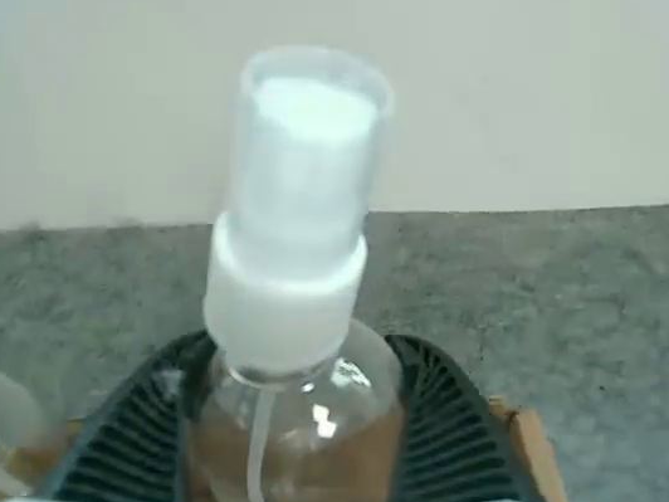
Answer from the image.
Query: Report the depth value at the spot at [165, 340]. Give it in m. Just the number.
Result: 0.249
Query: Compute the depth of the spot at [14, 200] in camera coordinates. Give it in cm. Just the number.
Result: 32.3
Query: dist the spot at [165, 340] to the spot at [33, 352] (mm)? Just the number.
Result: 62
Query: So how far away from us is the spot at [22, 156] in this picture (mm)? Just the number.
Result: 303
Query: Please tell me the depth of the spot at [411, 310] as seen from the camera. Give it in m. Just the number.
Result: 0.243
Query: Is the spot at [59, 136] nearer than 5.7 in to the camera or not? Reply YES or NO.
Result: NO
